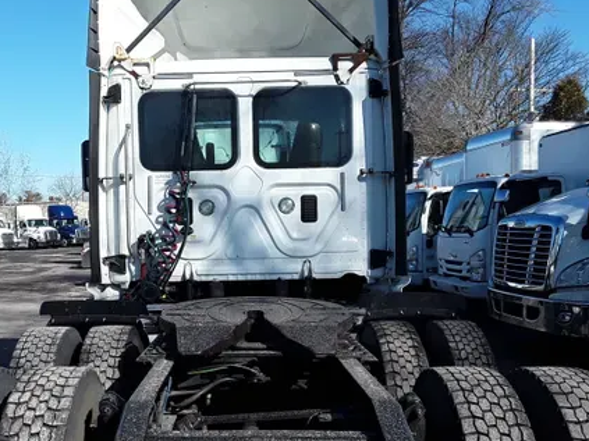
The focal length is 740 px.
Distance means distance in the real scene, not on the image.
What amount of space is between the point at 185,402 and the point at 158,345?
0.48 meters

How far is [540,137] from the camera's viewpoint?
587 inches

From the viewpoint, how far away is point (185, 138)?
18.7 feet

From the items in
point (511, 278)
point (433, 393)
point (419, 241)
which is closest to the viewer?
point (433, 393)

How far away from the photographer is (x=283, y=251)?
19.0 feet

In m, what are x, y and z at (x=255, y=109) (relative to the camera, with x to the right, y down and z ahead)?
(-0.31, -0.86, 5.75)

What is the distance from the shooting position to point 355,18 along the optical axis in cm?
616

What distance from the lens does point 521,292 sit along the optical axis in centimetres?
916

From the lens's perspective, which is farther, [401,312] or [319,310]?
[401,312]

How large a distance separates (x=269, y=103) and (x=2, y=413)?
344 centimetres

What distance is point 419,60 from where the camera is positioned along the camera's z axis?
3349cm

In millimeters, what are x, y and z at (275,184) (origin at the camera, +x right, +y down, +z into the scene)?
(-156, -281, 5782)

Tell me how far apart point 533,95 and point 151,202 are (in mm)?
27945

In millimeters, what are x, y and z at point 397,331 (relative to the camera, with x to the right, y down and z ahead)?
(636, 692, 4591)

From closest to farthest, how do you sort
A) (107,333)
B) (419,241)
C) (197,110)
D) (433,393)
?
(433,393)
(107,333)
(197,110)
(419,241)

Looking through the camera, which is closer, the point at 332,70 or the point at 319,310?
the point at 319,310

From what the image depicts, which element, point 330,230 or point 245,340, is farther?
point 330,230

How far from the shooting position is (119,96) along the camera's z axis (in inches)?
221

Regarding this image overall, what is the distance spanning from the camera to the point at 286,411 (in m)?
3.67

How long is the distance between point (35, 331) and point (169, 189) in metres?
1.53

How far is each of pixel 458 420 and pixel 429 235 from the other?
12.5 meters

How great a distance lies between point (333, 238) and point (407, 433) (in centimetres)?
328

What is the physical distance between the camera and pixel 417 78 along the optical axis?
33.6 m
